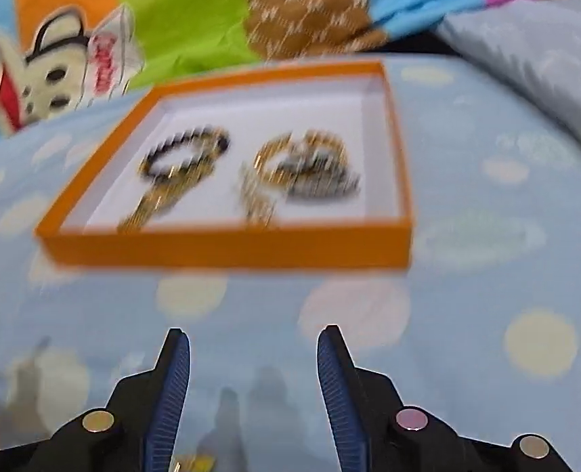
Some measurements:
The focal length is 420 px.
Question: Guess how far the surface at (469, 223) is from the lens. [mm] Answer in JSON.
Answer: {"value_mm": 210}

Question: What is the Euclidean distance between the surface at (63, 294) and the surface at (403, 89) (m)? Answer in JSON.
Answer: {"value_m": 0.308}

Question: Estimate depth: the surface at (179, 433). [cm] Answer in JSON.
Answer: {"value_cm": 14.7}

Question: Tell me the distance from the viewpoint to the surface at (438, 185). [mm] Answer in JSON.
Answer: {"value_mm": 238}

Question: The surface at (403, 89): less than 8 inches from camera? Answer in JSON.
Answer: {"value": false}

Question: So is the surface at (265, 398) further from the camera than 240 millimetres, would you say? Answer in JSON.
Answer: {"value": false}

